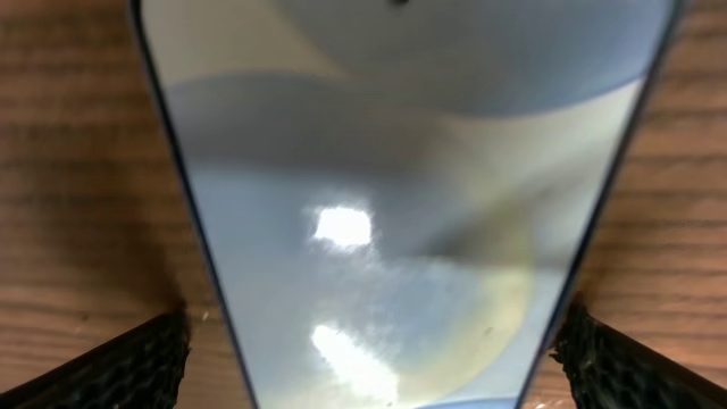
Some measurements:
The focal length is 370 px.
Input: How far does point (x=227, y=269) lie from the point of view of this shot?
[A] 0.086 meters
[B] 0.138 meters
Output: [A] 0.086 meters
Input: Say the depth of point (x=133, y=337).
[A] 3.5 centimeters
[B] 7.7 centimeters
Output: [B] 7.7 centimeters
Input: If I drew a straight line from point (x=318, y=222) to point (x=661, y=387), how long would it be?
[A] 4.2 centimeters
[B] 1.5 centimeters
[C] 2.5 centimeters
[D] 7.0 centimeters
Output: [D] 7.0 centimeters
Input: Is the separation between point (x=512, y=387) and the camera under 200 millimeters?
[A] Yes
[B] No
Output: [A] Yes
